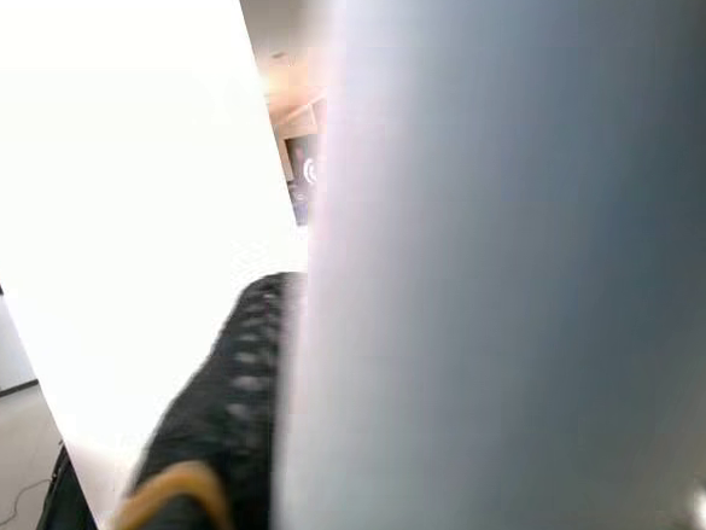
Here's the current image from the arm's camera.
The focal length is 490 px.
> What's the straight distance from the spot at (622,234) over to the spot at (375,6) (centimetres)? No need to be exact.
5
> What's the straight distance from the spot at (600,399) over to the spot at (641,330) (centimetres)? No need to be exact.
1
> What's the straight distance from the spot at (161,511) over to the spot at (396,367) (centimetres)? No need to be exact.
4
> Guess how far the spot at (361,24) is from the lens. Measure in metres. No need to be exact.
0.07
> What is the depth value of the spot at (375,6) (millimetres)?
69
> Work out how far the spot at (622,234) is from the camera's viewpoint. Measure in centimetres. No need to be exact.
6
